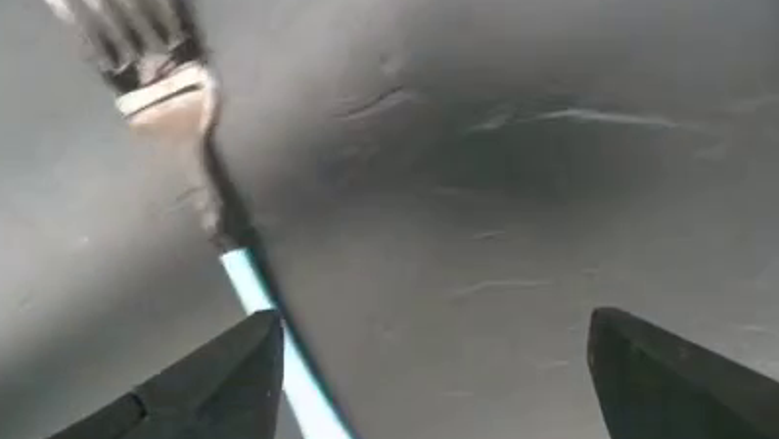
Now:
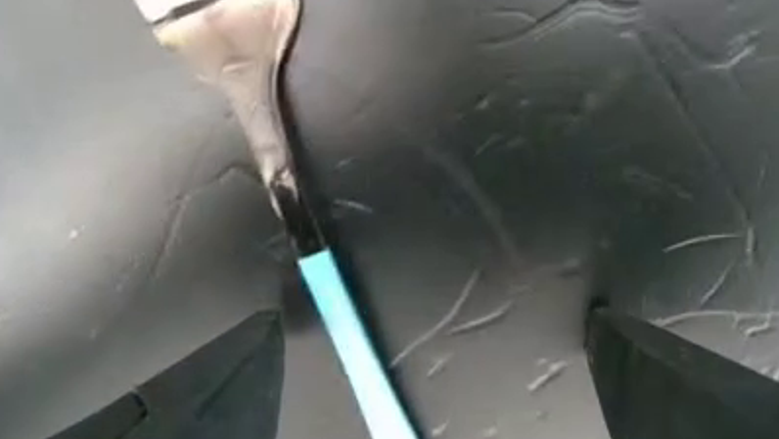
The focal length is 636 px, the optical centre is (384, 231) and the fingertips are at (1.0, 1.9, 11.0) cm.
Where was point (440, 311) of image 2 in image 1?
[339, 297]
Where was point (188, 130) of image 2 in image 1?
[150, 178]
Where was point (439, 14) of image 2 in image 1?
[308, 100]
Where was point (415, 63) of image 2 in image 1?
[295, 129]
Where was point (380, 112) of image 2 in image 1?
[276, 159]
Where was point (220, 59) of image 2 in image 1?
[169, 136]
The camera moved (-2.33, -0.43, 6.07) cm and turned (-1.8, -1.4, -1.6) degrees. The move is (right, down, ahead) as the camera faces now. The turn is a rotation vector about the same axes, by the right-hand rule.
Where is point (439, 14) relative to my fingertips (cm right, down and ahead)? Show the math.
Same point in image 1: (308, 100)
Lens distortion: small
Without the rotation = (308, 100) rotated by (1.8, 1.4, 1.6) degrees = (327, 78)
Disparity in x = 327 - 439 = -112 px
Pixels from centre = 327 - 384 = -57 px
Depth = (focal length · move right - pixels from centre · move ahead) / disparity = (636 · (-2.33) - (-57) · 6.07) / (-112) = (-1481.88 - (-345.99)) / (-112) = -1135.89 / (-112) = 10.1 cm
Right of the camera = (x - centre x) · depth / focal length = (439 - 384) · 10.1 / 636 = 0.9 cm
Down from the camera = (y - centre y) · depth / focal length = (14 - 231) · 10.1 / 636 = -3.4 cm
Offset = (right, down, depth) - fingertips = (0.9, -3.4, 10.1) - (1.0, 1.9, 11.0) = (-0.1, -5.3, -0.9) cm
Between the fingers? no
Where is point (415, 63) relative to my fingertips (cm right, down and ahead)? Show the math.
Same point in image 1: (295, 129)
Lens distortion: small
Without the rotation = (295, 129) rotated by (1.8, 1.4, 1.6) degrees = (314, 107)
Disparity in x = 314 - 415 = -101 px
Pixels from centre = 314 - 384 = -70 px
Depth = (focal length · move right - pixels from centre · move ahead) / disparity = (636 · (-2.33) - (-70) · 6.07) / (-101) = (-1481.88 - (-424.9)) / (-101) = -1056.98 / (-101) = 10.5 cm
Right of the camera = (x - centre x) · depth / focal length = (415 - 384) · 10.5 / 636 = 0.5 cm
Down from the camera = (y - centre y) · depth / focal length = (63 - 231) · 10.5 / 636 = -2.8 cm
Offset = (right, down, depth) - fingertips = (0.5, -2.8, 10.5) - (1.0, 1.9, 11.0) = (-0.5, -4.7, -0.5) cm
Between the fingers? no
